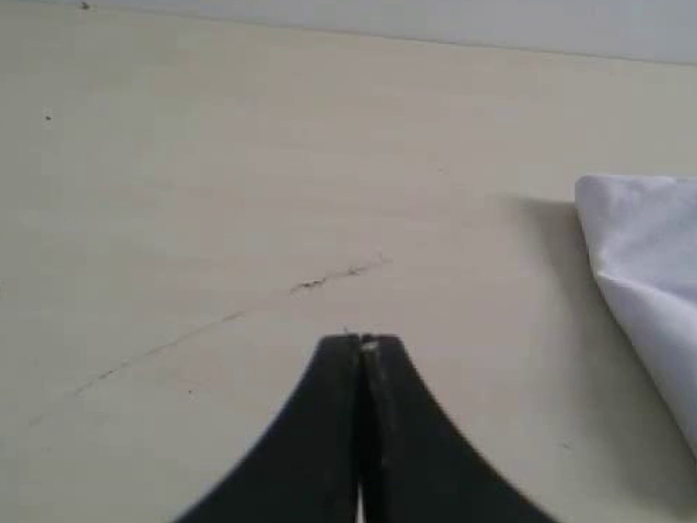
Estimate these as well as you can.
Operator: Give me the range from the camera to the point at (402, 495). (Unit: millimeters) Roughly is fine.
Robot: 74
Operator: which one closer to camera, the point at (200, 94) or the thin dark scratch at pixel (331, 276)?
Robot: thin dark scratch at pixel (331, 276)
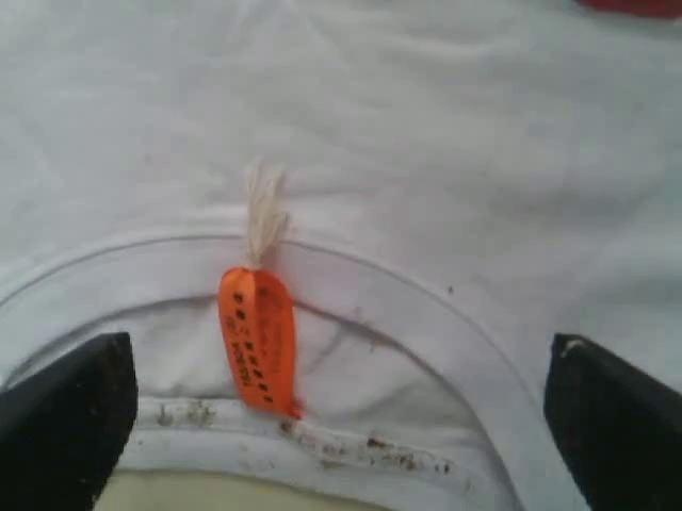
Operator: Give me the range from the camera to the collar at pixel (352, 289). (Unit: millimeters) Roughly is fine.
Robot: 152
